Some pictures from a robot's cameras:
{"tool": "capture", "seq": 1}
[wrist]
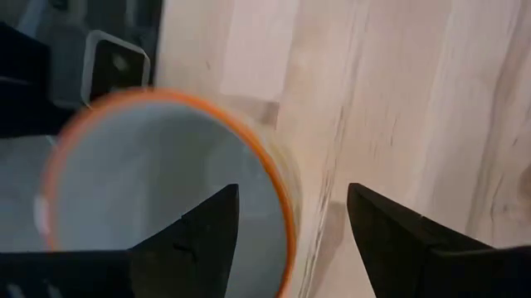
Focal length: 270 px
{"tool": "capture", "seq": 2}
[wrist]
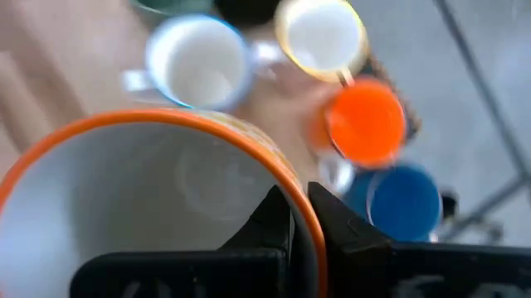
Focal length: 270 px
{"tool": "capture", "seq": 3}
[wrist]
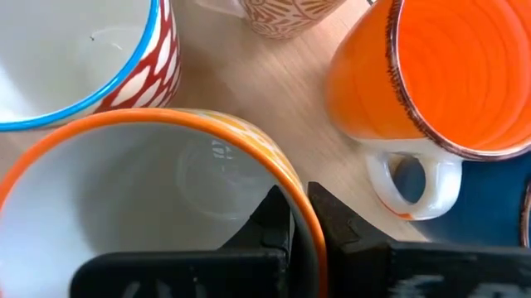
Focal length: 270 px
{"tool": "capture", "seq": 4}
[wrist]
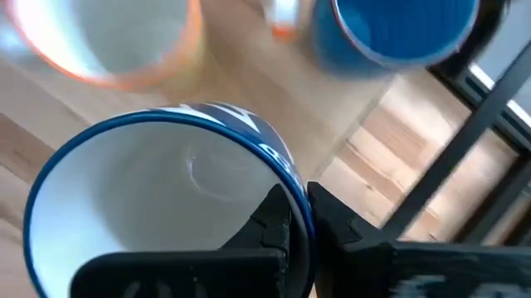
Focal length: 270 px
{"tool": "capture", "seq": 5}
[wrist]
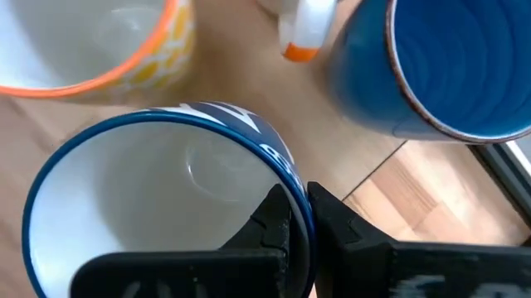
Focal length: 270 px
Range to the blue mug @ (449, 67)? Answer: 6 inches
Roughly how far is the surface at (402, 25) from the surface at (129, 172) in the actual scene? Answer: 7 inches
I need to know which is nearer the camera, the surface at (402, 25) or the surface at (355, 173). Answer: The surface at (402, 25)
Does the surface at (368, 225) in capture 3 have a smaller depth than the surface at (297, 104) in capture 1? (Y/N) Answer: Y
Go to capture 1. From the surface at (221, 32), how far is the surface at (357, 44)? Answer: 4 inches
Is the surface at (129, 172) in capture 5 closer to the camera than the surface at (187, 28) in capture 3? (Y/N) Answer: Y
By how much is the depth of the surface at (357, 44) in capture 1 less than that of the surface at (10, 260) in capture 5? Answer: 2 inches
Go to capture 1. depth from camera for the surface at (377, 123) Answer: 7 inches
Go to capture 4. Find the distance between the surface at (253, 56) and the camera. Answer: 10 inches
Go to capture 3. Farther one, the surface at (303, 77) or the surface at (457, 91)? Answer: The surface at (303, 77)
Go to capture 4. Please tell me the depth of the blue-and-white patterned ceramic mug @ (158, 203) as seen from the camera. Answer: 5 inches
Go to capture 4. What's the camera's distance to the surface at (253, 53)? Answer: 10 inches
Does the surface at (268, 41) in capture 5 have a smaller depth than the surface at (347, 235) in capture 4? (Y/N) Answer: N
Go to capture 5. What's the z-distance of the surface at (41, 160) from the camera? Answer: 9 inches
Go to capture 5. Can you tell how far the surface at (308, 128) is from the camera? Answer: 8 inches
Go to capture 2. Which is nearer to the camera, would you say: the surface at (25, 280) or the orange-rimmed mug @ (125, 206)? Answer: The surface at (25, 280)
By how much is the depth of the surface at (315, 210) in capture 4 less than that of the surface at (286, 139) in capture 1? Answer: 4 inches
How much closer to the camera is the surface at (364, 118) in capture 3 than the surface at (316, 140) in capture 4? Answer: 5 inches
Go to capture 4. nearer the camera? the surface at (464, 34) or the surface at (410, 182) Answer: The surface at (464, 34)
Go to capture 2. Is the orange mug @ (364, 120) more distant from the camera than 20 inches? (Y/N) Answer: N
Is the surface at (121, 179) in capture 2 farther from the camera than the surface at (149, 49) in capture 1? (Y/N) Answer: N
